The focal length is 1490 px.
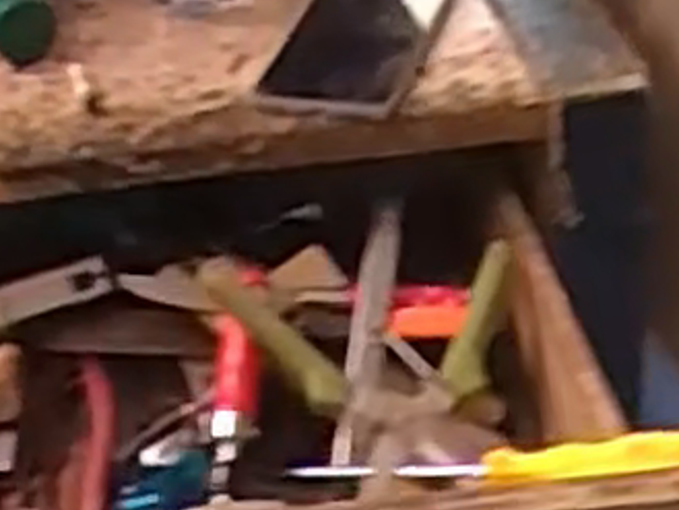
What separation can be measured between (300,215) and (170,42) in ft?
0.392

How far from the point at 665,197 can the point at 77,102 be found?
1.013ft

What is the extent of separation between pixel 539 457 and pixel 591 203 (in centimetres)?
21.0

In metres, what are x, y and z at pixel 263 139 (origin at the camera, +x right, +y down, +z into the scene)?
(-0.038, -0.057, 0.738)

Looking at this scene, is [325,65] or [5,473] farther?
[325,65]

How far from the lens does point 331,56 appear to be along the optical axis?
77.0 cm

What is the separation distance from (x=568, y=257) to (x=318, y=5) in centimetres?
20.5

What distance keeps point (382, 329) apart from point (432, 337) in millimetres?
30

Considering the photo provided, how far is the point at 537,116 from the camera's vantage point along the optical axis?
76.4 cm

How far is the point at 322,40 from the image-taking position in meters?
0.795

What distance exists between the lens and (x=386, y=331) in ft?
2.390

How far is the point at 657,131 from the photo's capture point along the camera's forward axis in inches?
30.39

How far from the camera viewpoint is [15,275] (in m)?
0.767

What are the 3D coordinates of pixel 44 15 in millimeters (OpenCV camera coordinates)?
(-165, -134, 817)

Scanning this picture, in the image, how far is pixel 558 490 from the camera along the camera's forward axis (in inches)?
23.01

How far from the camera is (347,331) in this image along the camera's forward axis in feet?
2.464

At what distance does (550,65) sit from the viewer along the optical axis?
2.587 ft

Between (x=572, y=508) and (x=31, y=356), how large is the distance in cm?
31.3

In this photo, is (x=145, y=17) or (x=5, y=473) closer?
(x=5, y=473)

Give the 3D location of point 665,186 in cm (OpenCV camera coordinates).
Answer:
(16.6, -3.6, 79.3)

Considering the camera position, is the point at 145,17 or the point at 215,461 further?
the point at 145,17
